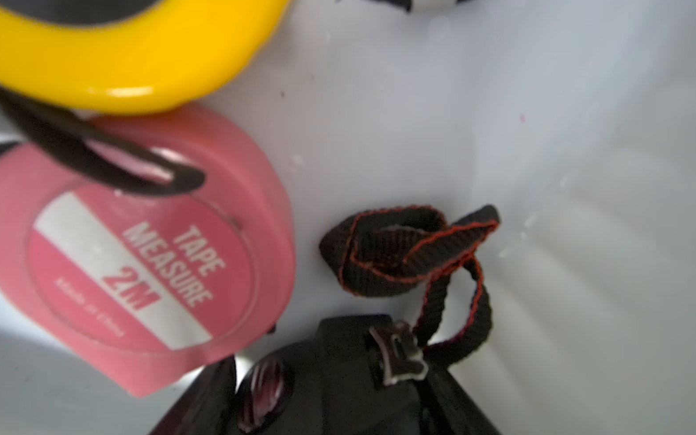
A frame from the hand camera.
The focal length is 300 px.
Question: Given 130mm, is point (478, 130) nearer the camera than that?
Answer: yes

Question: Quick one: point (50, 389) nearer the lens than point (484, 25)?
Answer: no

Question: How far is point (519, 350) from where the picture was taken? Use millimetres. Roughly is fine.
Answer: 84mm

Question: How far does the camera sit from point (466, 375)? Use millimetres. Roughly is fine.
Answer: 95mm

